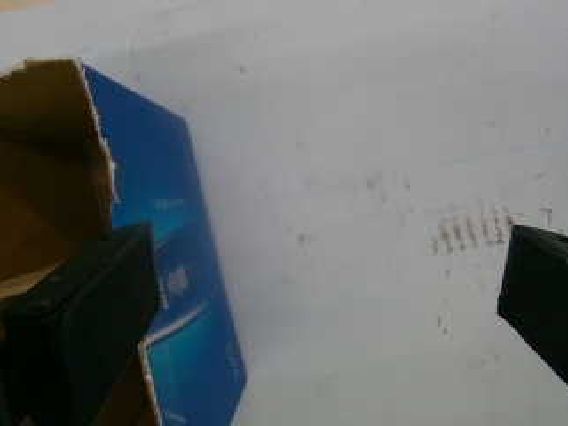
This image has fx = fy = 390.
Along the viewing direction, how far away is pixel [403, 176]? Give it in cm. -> 33.3 cm
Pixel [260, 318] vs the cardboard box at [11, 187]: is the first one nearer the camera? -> no
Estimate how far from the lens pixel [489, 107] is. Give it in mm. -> 323 mm
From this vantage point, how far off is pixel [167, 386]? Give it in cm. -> 20.7 cm
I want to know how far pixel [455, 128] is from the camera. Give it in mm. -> 326 mm
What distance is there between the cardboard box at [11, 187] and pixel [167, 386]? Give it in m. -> 0.165 m
